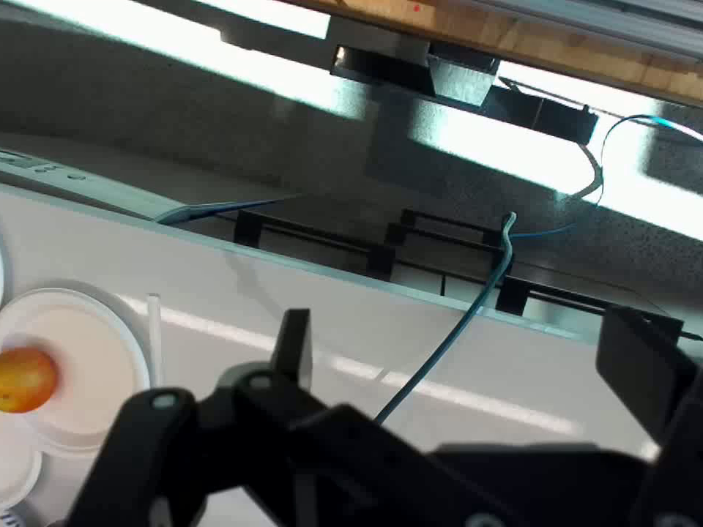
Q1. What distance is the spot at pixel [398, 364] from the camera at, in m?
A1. 0.468 m

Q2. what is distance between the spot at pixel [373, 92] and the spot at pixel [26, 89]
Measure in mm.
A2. 862 mm

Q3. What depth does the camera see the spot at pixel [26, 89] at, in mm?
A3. 1339 mm

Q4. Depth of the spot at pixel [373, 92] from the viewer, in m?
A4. 1.208 m

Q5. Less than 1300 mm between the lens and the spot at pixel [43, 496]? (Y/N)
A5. Y

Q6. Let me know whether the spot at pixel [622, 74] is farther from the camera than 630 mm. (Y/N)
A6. N

